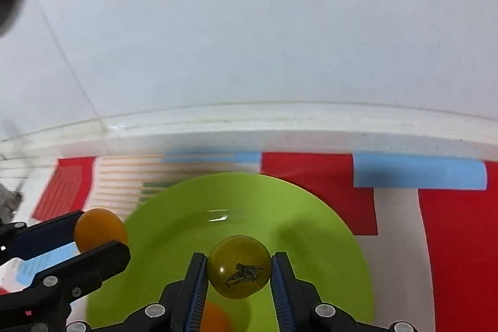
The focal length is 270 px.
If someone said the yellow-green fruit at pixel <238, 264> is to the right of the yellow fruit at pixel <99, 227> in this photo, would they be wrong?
no

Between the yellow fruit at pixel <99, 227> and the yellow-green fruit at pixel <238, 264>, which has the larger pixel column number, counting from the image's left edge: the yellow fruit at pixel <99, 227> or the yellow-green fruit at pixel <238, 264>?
the yellow-green fruit

